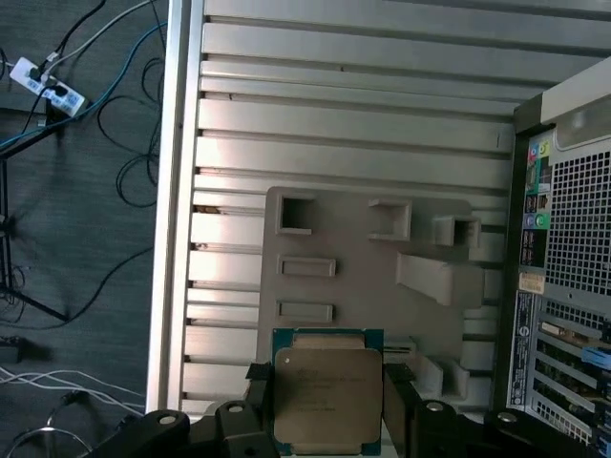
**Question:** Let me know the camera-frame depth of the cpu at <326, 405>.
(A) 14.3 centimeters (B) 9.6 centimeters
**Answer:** A

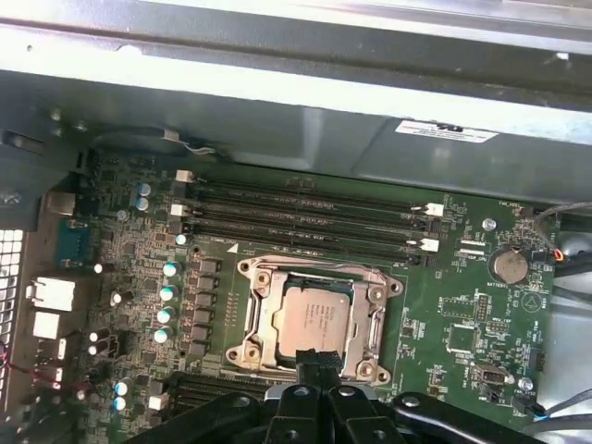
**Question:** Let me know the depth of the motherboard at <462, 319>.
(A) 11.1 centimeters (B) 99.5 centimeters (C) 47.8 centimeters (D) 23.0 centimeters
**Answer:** D

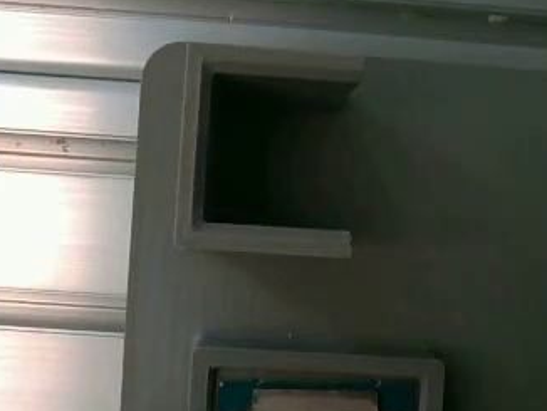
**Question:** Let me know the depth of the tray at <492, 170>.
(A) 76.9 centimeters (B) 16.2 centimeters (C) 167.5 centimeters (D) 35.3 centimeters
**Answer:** B

